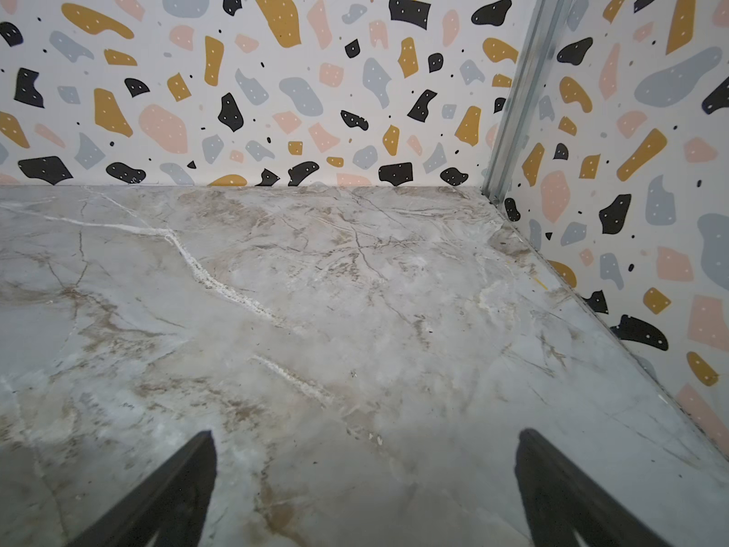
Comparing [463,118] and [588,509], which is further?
[463,118]

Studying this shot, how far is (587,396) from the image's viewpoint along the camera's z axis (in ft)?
0.72

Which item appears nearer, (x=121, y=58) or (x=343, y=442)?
(x=343, y=442)

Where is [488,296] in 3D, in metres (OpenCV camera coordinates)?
(0.117, 0.020, 0.290)

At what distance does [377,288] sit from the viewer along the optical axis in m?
0.29

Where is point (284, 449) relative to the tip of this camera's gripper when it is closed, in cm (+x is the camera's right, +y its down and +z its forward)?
(-4.7, 4.7, 8.7)

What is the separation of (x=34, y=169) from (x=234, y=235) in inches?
13.20

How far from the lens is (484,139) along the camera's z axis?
1.555 feet

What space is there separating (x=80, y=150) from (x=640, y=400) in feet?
2.17

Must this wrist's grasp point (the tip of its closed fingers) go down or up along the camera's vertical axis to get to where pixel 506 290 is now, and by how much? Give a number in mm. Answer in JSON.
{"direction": "up", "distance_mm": 34}

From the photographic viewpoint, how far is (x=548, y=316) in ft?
0.90

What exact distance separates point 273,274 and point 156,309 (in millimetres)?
96

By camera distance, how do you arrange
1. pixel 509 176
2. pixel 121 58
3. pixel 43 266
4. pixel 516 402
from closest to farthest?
pixel 516 402 < pixel 43 266 < pixel 121 58 < pixel 509 176

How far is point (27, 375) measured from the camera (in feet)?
0.68

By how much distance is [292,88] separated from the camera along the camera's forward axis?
0.41 meters

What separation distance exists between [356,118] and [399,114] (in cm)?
6.2

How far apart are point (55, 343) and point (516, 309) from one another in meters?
0.37

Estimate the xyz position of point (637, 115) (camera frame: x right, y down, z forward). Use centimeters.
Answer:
(27.1, -14.7, 29.9)

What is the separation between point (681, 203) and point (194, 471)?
38.8 cm

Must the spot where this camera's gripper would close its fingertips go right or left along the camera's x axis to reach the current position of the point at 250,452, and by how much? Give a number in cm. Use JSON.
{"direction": "left", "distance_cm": 6.6}

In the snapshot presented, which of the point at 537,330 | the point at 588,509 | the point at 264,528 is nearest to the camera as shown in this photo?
the point at 588,509

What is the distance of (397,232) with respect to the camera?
1.187ft

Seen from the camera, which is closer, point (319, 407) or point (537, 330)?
point (319, 407)

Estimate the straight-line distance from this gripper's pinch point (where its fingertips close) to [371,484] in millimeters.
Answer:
96

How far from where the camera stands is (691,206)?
259mm

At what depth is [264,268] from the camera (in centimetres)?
30.0

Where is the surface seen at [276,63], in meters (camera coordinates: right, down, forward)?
(-0.112, -0.250, 0.389)
